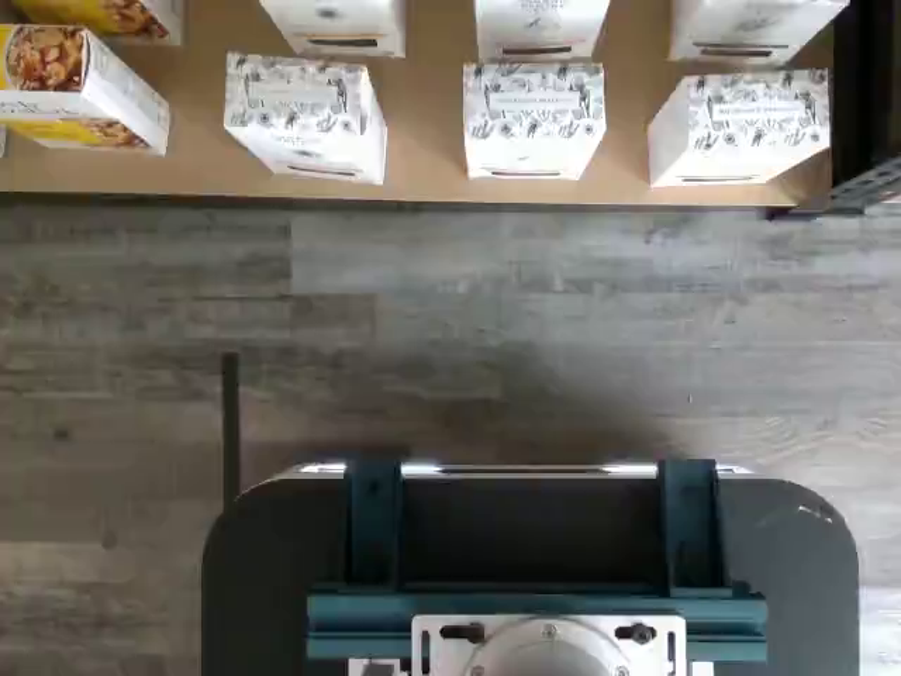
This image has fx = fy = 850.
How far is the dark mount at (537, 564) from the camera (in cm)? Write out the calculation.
Physical size ~ 49.8 cm
Opposite edges: (202, 564), (856, 564)
Size in pixels = 856 - 202 = 654 px
Depth = focal length * physical size / size in pixels = 850 * 49.8 / 654 = 64.7 cm
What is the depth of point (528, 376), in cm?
98.4
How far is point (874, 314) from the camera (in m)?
0.97
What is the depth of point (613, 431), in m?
0.98
